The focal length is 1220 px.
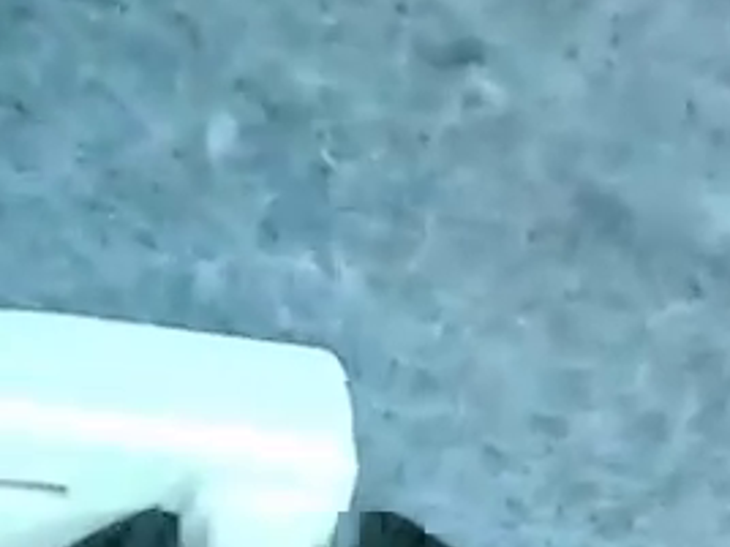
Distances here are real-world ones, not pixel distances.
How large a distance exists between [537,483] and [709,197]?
3.5cm

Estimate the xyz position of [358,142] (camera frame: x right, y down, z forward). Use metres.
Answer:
(-0.001, -0.012, 0.110)

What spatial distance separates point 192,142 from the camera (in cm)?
10.8

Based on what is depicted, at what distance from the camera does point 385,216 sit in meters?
0.11

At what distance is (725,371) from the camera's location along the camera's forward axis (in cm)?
12.5

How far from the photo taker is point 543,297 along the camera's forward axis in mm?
119

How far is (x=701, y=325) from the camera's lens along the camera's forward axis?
12.2cm

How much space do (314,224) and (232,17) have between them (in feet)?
0.07

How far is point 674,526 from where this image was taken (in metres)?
0.13

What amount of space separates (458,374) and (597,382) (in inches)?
0.55

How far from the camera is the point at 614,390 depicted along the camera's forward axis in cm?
12.4

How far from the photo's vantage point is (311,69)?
10.6 cm

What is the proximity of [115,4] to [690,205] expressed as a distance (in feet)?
0.18

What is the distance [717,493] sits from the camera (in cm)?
13.2

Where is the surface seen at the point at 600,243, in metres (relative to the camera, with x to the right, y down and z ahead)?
(0.022, -0.003, 0.117)

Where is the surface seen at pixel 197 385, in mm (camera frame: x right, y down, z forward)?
(-17, 11, 121)
